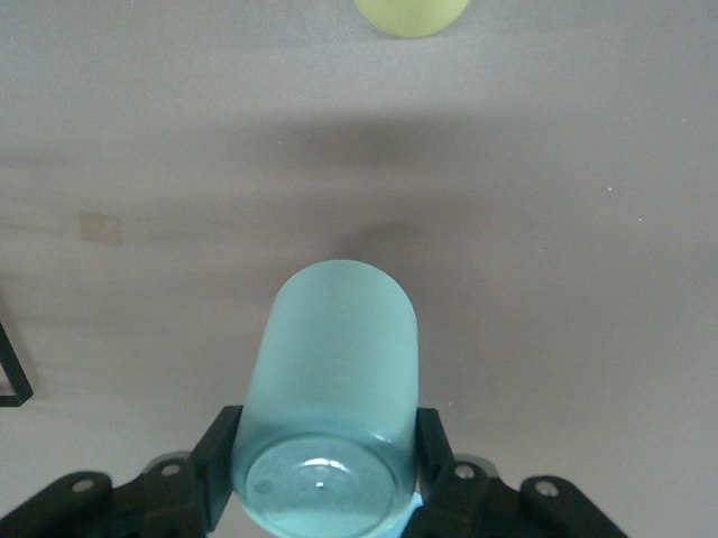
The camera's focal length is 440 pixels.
I want to know how far the mint-green cup @ <331, 392> is from the camera.
Depth: 125 millimetres.
How far apart, point to point, are point <457, 235> and the mint-green cup @ <331, 392>?
approx 200 millimetres
Find out if point <463, 438> is farther than 300 millimetres from the camera
Yep
Is point <229, 66> nearer than 100 millimetres to the camera or not?
Nope
